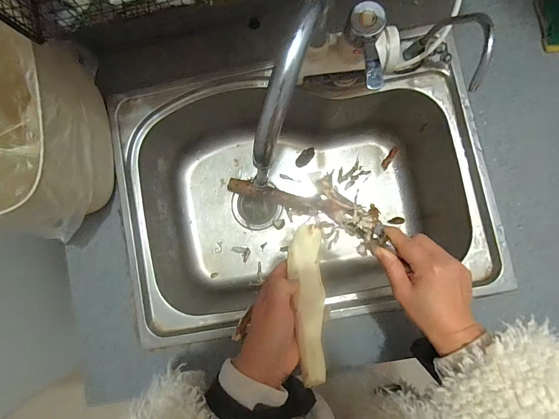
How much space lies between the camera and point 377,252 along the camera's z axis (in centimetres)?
38.1

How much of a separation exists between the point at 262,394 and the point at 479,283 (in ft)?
1.28

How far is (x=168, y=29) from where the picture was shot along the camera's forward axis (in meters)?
0.51

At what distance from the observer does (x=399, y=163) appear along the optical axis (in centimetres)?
70.2

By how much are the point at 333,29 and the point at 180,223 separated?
465 mm

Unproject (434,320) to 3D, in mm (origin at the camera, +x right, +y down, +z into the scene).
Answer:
(157, 114, 349)

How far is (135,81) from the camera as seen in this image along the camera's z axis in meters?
0.52

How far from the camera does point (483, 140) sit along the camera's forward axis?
53.0 cm

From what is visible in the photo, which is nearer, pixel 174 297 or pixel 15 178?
pixel 15 178

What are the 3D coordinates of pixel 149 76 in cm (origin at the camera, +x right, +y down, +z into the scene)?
(-22.0, -22.4, 53.0)

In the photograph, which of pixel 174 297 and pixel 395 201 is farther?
pixel 395 201

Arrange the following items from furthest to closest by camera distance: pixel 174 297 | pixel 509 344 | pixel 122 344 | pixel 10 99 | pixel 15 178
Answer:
pixel 174 297, pixel 122 344, pixel 10 99, pixel 15 178, pixel 509 344

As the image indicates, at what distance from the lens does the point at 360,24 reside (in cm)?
39.4

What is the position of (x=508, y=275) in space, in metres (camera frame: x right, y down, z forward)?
(0.335, 0.097, 0.512)

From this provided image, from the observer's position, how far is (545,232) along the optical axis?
526 mm

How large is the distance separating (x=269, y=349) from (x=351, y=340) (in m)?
0.24

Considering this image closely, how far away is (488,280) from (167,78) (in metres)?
0.61

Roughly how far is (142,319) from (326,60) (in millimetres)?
480

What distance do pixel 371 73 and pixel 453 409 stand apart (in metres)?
0.35

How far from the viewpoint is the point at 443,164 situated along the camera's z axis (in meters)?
0.66

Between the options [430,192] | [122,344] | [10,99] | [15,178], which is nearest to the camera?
[15,178]

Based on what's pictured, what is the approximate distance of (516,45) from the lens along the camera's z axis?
0.54 meters

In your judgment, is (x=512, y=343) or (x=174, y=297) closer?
(x=512, y=343)
